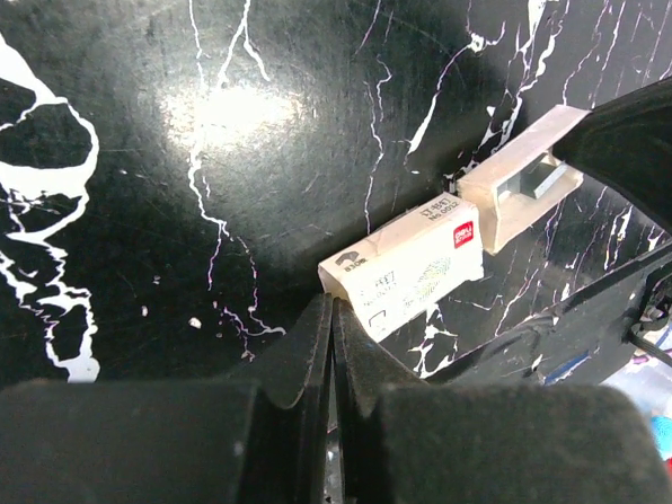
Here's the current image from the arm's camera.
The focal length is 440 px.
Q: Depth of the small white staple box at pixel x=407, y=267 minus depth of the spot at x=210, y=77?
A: Just about 4.0 cm.
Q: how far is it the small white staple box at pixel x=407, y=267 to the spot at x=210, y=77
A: Roughly 7.8 cm in a straight line.
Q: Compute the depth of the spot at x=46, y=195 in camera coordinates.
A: 9.1 cm, roughly.
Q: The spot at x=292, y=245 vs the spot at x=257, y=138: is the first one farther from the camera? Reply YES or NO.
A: YES
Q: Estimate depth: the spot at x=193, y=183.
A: Somewhere near 10.7 cm.
